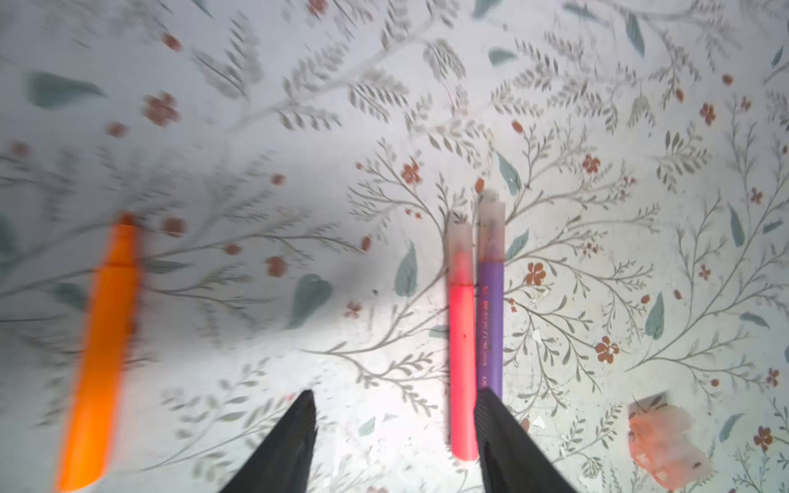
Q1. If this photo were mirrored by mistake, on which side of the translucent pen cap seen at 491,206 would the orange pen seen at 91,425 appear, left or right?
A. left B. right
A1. B

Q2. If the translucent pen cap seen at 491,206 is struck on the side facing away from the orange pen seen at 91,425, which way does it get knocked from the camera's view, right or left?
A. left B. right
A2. A

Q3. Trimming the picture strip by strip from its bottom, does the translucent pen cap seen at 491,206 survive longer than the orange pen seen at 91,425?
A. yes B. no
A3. A

